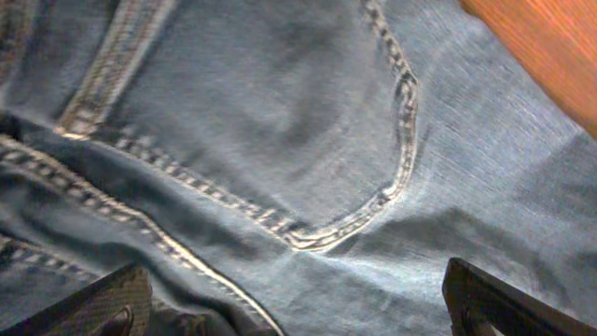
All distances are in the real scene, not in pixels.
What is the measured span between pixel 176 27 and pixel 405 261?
189 mm

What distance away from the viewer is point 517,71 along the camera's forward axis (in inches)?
7.89

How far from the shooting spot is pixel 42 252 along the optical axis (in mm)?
156

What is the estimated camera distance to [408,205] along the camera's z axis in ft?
0.641

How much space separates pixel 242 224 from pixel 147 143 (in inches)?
2.62

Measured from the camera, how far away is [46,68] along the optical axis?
0.131 metres

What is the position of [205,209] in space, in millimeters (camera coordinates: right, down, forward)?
(-52, 22, 168)

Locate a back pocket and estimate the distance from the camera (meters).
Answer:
(281, 122), 0.156 meters

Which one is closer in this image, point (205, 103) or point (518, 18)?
point (205, 103)

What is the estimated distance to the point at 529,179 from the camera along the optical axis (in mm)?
240

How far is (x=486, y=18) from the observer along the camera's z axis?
18.1cm

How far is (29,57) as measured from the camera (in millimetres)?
128

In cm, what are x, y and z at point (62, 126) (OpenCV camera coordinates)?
(-11.0, -2.0, 13.9)

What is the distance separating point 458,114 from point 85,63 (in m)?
0.213

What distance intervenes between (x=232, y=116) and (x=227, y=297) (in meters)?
0.112

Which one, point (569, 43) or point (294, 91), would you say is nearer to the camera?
point (294, 91)

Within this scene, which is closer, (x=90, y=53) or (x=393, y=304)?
(x=90, y=53)

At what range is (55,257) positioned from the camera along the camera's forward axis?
0.158 metres
